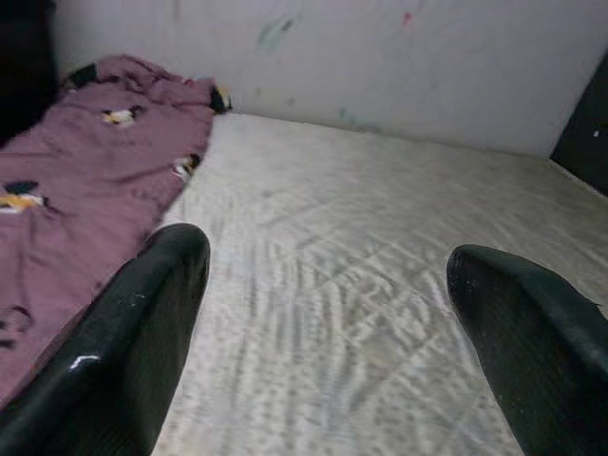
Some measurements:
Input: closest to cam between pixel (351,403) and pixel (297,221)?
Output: It looks like pixel (351,403) is nearer.
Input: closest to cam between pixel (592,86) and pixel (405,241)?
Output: It looks like pixel (405,241) is nearer.
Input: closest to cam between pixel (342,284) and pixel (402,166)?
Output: It looks like pixel (342,284) is nearer.
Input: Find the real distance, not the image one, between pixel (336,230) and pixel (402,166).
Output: roughly 19.3 in
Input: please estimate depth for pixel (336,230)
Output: Looks like 32.7 in.
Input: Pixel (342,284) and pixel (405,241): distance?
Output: It's about 8.9 in.
